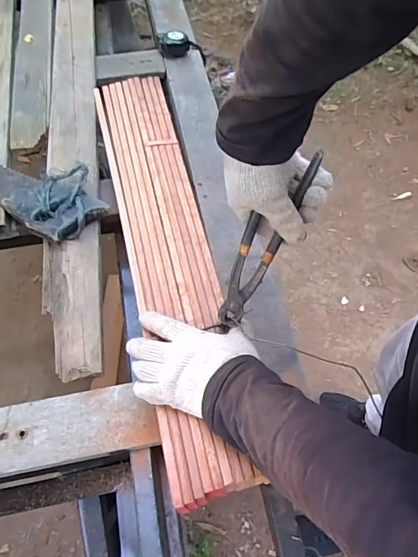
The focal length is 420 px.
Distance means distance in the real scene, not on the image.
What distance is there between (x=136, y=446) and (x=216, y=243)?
0.349 m

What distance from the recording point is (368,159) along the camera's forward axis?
1.956 m

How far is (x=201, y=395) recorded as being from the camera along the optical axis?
1.481 feet

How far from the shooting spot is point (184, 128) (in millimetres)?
926

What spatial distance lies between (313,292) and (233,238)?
89.0cm

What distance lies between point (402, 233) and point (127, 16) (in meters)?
2.004

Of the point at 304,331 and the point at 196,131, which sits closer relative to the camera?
the point at 196,131

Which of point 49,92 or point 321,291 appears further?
point 321,291

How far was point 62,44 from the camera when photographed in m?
1.085

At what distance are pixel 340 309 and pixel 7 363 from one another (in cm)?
119.5

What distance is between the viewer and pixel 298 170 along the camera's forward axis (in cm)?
48.9

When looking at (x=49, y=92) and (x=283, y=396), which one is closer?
(x=283, y=396)

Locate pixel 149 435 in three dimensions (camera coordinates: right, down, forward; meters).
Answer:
(-0.077, 0.207, 0.529)

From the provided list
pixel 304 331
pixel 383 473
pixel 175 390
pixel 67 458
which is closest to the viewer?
pixel 383 473

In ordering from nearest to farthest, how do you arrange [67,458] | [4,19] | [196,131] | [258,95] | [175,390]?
[258,95], [175,390], [67,458], [196,131], [4,19]

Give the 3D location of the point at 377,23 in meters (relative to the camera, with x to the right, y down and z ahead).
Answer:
(0.114, -0.170, 0.298)

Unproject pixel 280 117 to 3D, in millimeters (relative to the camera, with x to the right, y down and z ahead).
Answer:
(64, -142, 388)

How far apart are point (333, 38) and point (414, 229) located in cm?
155.9

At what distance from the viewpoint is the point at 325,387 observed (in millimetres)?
1322

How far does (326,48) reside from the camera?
325 mm

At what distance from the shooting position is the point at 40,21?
113.7cm

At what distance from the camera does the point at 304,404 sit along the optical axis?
0.356m

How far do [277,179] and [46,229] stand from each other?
0.408m
